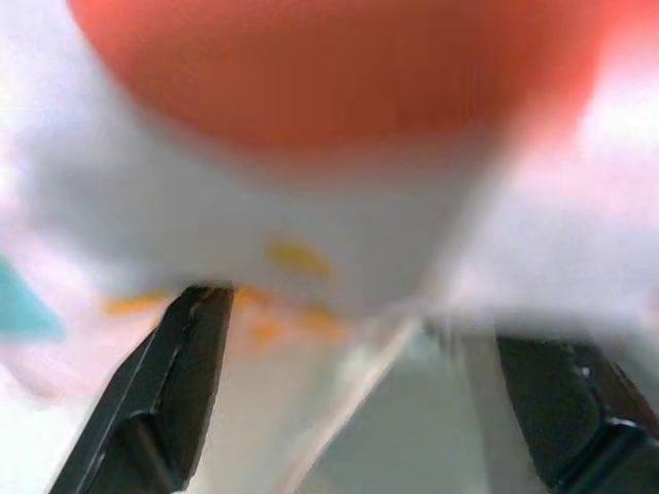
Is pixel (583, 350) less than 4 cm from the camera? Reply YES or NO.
NO.
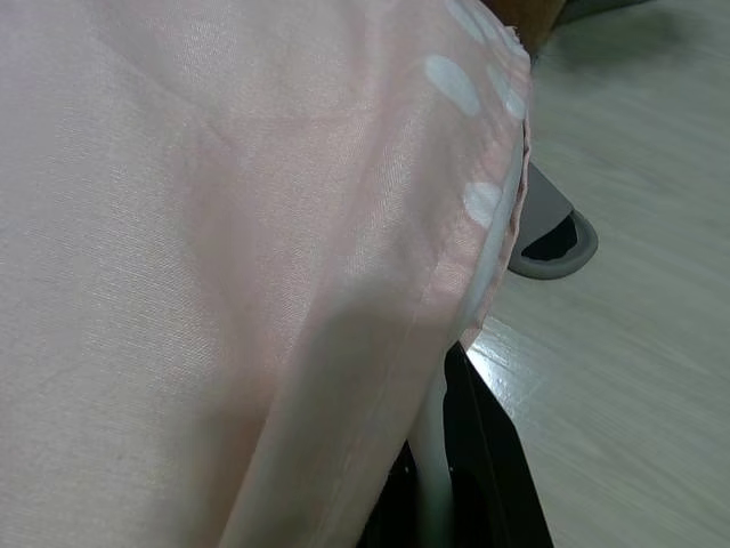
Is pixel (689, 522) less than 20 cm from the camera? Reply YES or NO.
NO.
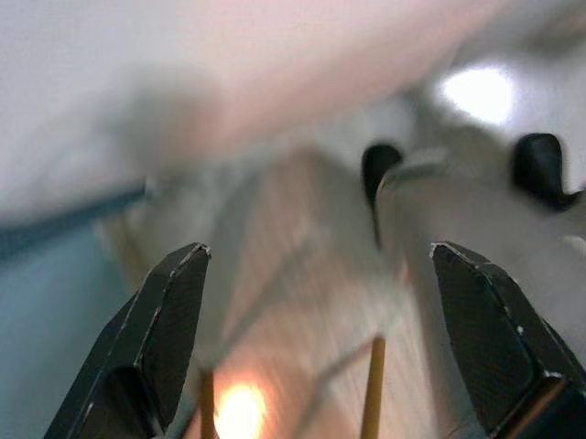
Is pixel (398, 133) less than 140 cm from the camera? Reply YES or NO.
YES.
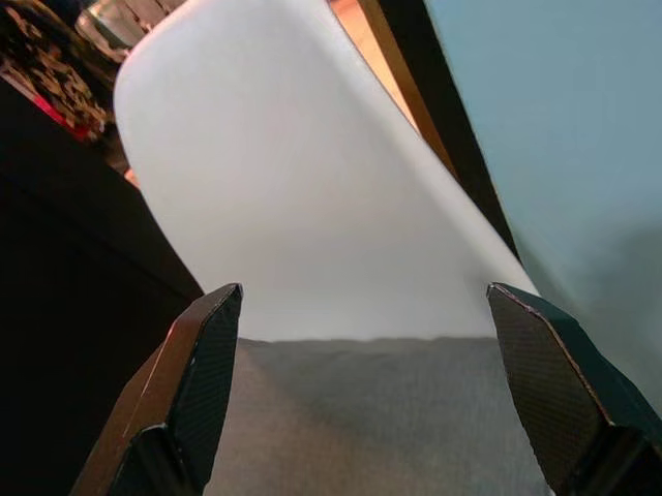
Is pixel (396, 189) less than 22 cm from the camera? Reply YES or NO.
NO.
